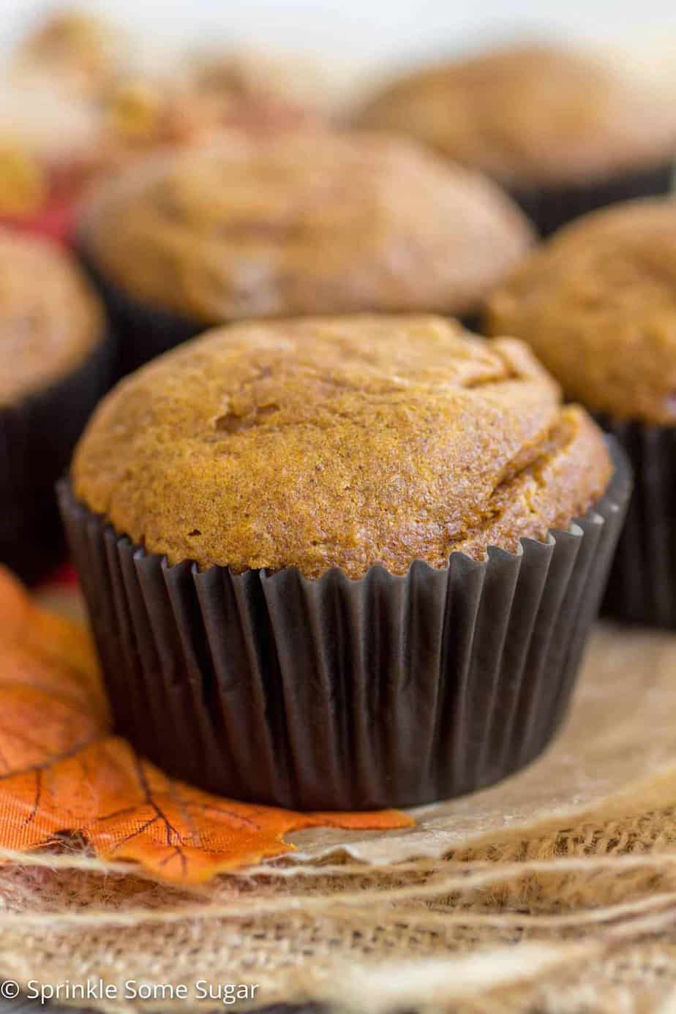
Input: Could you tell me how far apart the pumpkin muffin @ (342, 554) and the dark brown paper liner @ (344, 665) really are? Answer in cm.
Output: 1.4 cm
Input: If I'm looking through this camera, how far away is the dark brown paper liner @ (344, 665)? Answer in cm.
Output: 19.6 cm
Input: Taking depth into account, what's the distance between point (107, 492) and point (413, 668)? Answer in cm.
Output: 4.4 cm
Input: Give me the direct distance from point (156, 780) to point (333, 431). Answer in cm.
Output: 5.2 cm
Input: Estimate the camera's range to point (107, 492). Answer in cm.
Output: 20.6 cm
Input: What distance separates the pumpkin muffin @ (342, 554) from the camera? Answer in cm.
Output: 19.1 cm
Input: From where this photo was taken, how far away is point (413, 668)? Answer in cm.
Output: 19.8 cm
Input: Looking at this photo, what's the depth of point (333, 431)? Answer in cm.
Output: 19.7 cm
